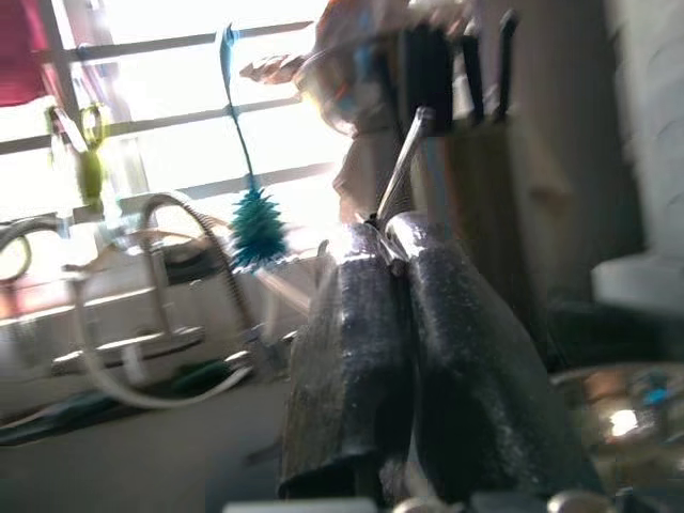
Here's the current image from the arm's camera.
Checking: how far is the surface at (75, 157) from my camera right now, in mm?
around 542 millimetres
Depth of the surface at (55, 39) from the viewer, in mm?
around 534 millimetres
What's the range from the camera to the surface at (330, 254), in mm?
around 78 millimetres
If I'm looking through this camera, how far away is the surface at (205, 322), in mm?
around 547 millimetres
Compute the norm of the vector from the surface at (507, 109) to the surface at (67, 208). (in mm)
around 564 millimetres
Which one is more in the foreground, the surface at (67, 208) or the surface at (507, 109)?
the surface at (507, 109)
